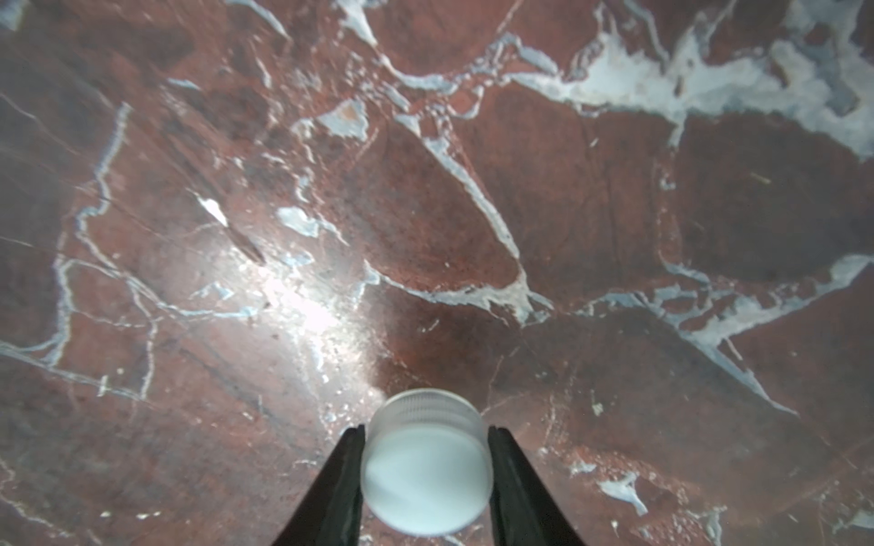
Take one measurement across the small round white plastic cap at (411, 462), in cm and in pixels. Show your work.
Real size ≈ 3.5 cm
Edges: (362, 462), (490, 462)
Size in the image = 490 - 362 = 128 px
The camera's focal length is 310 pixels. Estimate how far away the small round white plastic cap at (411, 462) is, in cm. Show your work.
Depth = focal length × real size / size in the image = 310 × 3.5 / 128 = 8.5 cm
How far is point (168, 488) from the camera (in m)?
0.125
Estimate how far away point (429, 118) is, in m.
0.088
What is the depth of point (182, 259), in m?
0.099
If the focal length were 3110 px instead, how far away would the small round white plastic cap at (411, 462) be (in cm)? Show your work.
Depth = focal length × real size / size in the image = 3110 × 3.5 / 128 = 85.0 cm
